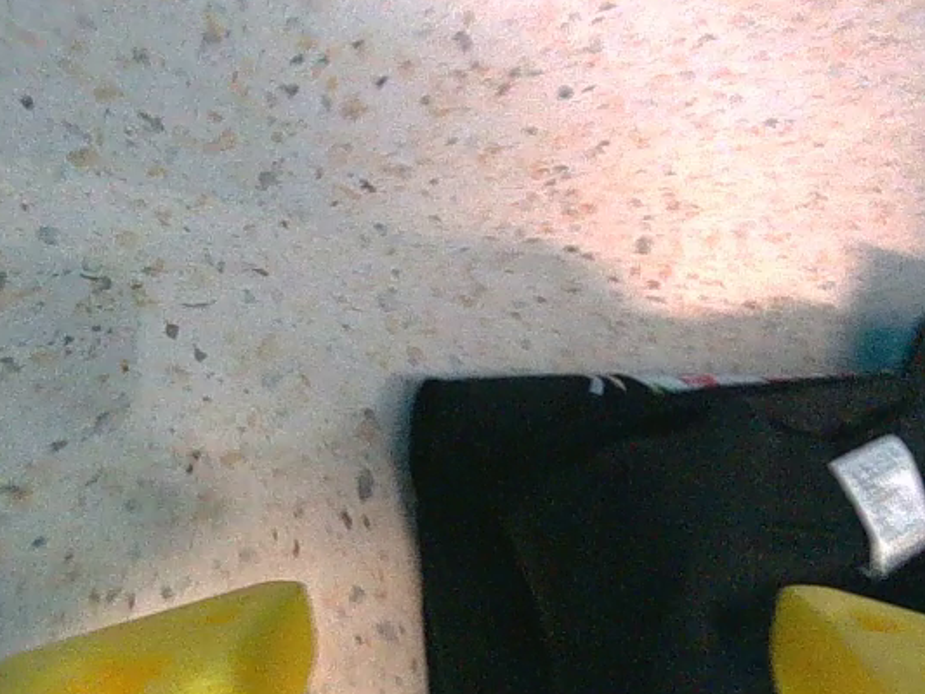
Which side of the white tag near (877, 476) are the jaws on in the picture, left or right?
left
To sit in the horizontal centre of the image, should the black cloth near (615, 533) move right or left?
left
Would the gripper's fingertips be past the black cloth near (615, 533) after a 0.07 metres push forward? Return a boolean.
True
